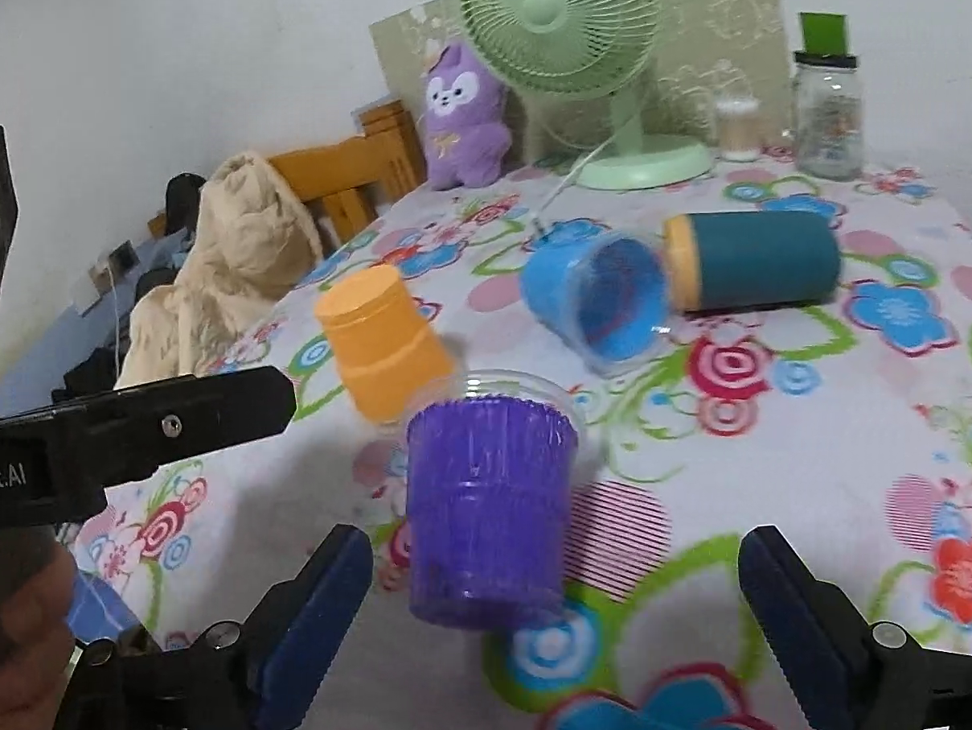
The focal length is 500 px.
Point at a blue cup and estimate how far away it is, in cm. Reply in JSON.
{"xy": [609, 286], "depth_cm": 28.4}
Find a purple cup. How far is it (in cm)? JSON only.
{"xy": [488, 463], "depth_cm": 15.4}
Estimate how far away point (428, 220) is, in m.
0.562
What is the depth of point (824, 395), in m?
0.227
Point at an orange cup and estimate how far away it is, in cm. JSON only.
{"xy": [386, 348], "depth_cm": 25.0}
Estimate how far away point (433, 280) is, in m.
0.425
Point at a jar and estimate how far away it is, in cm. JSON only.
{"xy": [828, 89], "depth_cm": 37.5}
